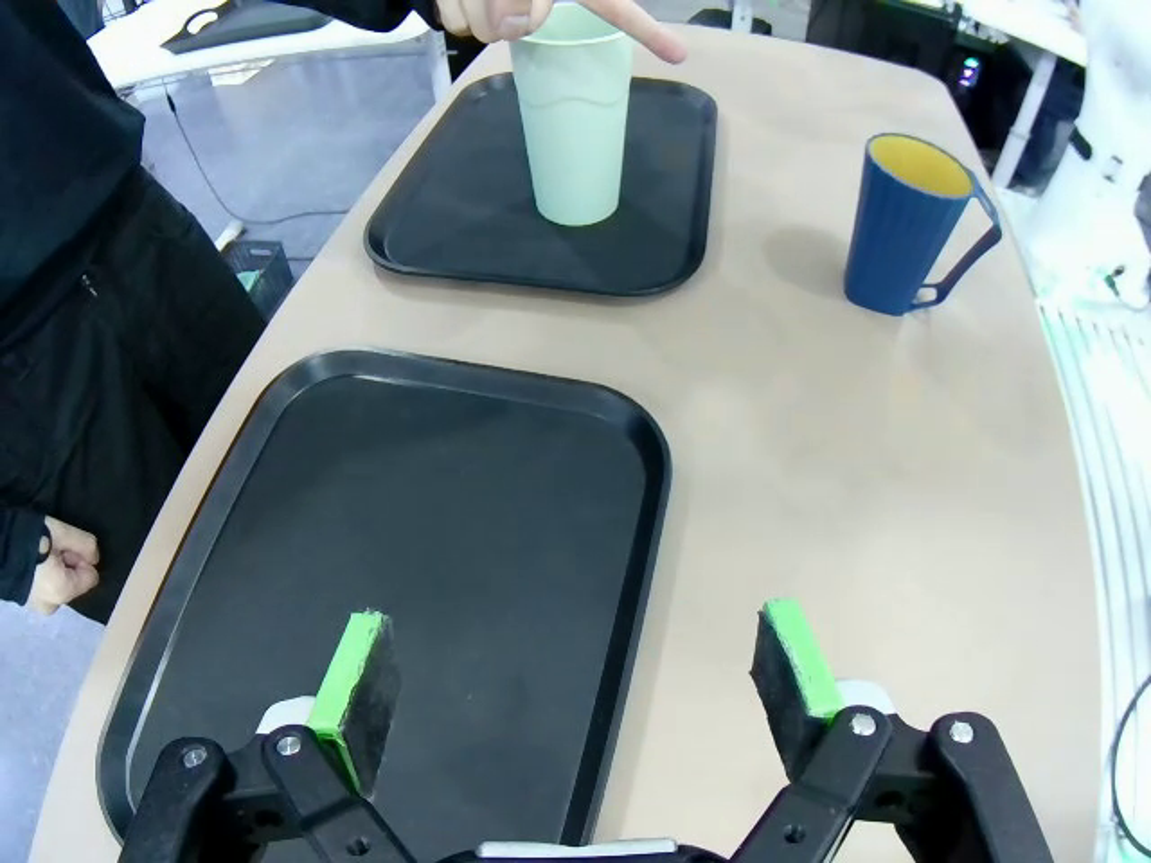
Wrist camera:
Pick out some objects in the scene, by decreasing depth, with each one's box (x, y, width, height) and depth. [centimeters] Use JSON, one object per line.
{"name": "black tray", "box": [365, 74, 351, 223], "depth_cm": 51.4}
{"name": "black tray", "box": [99, 351, 570, 508], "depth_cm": 35.4}
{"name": "blue mug", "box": [845, 133, 157, 183], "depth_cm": 34.2}

